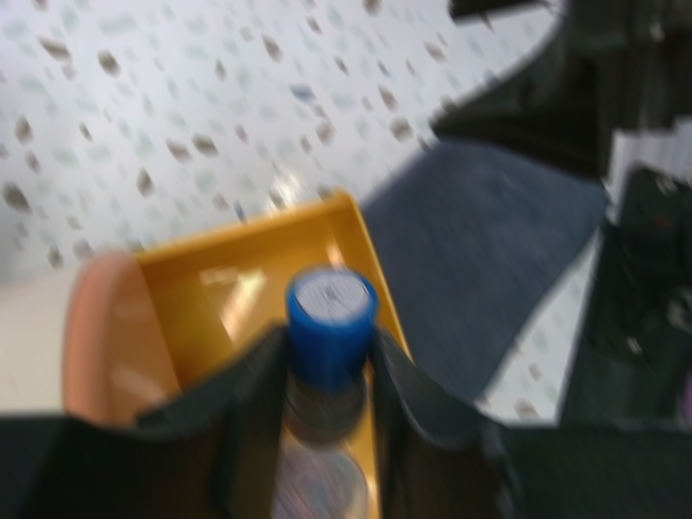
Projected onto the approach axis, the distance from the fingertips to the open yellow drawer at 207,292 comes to 7.6 centimetres.
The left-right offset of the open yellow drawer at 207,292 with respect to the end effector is 8.0 centimetres to the left.
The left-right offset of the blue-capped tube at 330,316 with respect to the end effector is 0.2 centimetres to the right.
